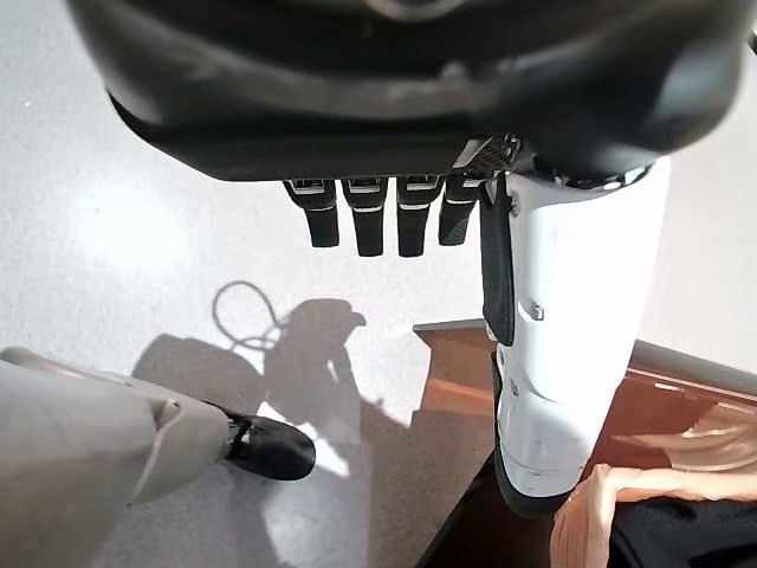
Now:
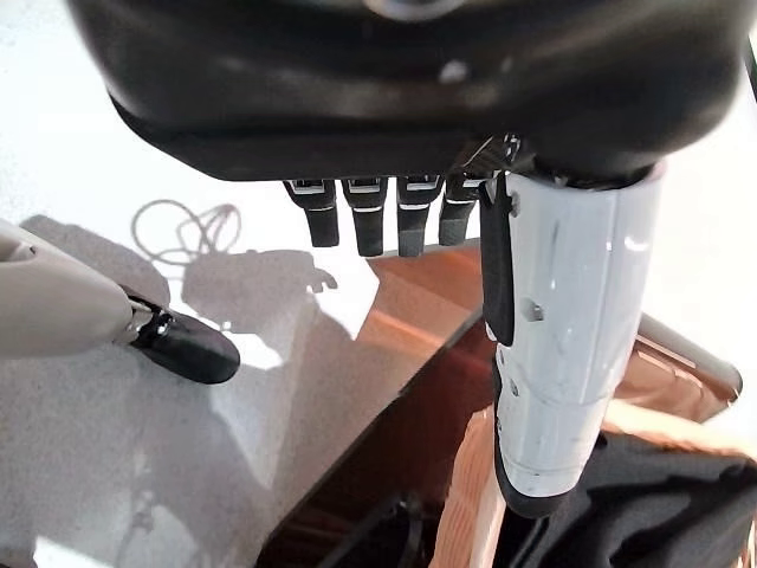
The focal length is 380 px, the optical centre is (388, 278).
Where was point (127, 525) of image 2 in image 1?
out of view
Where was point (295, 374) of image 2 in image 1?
[367, 456]
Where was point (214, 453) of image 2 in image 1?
[306, 550]
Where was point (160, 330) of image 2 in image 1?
[244, 439]
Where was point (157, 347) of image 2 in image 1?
[244, 455]
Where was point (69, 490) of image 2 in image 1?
out of view
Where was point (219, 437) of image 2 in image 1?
[308, 532]
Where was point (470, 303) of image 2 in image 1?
hidden
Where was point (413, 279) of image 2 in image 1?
[463, 341]
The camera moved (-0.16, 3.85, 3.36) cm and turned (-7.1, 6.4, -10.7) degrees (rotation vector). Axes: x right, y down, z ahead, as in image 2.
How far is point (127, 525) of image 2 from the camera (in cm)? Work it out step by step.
Same point in image 1: out of view, so can't triangulate
Depth by eye ≈ 43.7 cm
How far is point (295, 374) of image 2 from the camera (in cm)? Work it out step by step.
Same point in image 1: (367, 456)
Lens distortion: small
Without the rotation = (367, 456) rotated by (7.1, -6.4, 10.7) degrees = (299, 394)
Shift in y = 394 - 374 = 20 px
Pixels from centre = 394 - 278 = 116 px
Depth = (focal length · move down - pixels from centre · move ahead) / shift = (380 · 3.85 - 116 · 3.36) / 20 = (1463 - 389.76) / 20 = 1073.24 / 20 = 53.7 cm
